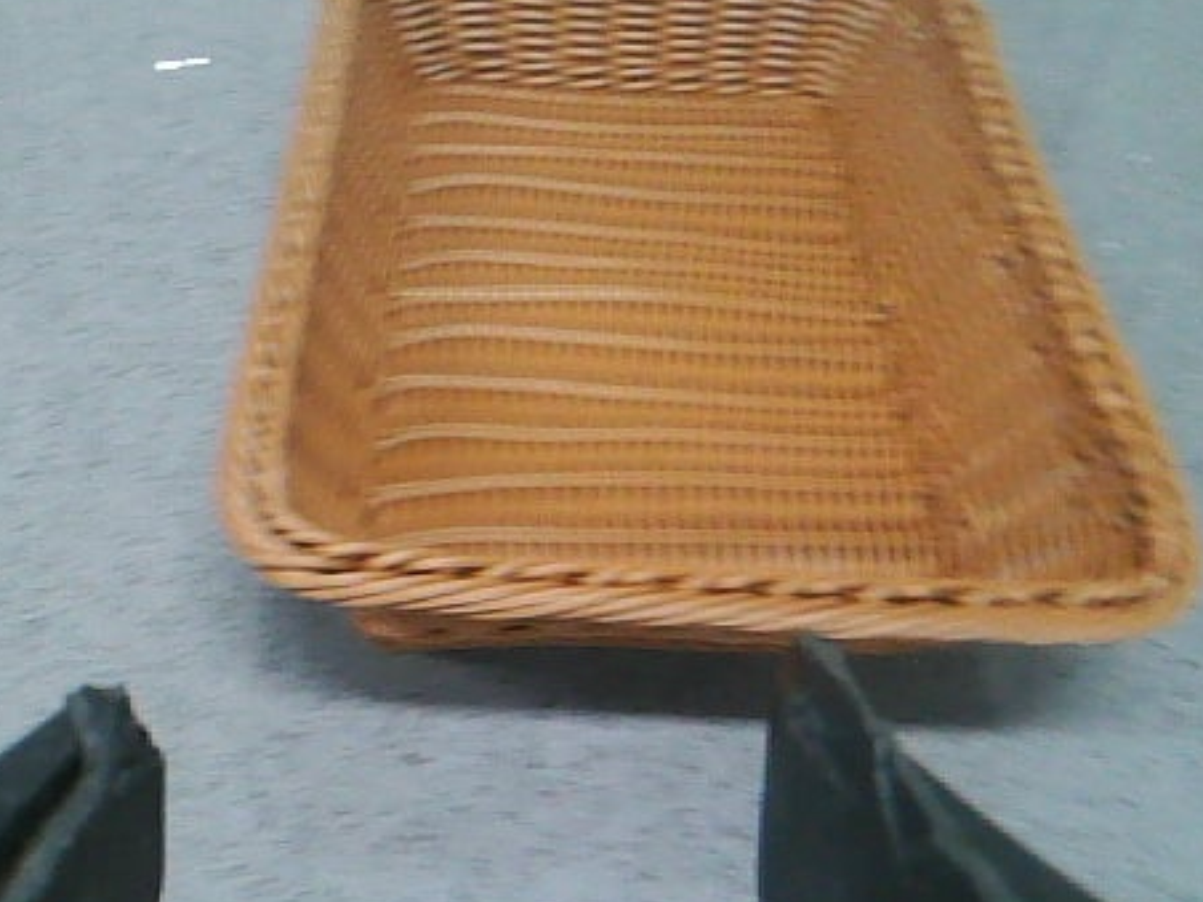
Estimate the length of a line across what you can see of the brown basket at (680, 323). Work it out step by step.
Real size ≈ 23.8 cm
Edges: (264, 282), (1089, 282)
Size in pixels = 1089 - 264 = 825 px
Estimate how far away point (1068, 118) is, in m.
0.575
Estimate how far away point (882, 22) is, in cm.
51.7
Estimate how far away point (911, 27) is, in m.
0.502
